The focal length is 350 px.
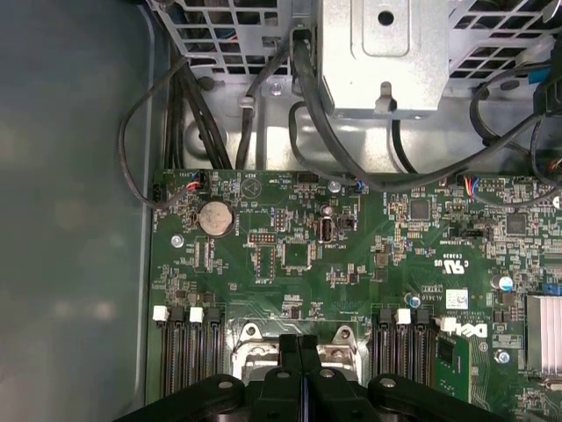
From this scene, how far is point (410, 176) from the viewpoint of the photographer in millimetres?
211

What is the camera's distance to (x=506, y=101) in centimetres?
22.9

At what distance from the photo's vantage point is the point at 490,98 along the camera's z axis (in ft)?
0.75

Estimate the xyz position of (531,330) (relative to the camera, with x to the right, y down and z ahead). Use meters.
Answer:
(0.147, 0.067, 0.200)

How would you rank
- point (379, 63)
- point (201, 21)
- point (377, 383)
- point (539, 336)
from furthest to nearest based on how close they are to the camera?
point (539, 336) > point (201, 21) > point (379, 63) > point (377, 383)

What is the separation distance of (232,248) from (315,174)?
0.07 m

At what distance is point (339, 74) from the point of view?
0.13 metres

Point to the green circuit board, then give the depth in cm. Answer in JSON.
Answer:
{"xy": [290, 256], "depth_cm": 21.0}

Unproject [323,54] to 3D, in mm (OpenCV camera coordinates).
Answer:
(17, -61, 133)

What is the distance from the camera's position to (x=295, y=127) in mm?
224

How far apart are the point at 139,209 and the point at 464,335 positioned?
0.672ft

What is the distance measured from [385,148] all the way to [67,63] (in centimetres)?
17.8

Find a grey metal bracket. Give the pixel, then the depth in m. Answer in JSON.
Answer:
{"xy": [382, 52], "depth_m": 0.132}

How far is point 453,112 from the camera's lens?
22.7 centimetres

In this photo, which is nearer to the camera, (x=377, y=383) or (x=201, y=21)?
(x=377, y=383)

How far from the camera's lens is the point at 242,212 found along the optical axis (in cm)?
21.2

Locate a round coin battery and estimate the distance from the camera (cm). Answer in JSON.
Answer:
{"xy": [215, 217], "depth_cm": 20.6}

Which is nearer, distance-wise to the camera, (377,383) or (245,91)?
(377,383)

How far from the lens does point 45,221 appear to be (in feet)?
0.41

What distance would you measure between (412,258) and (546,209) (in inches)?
3.42
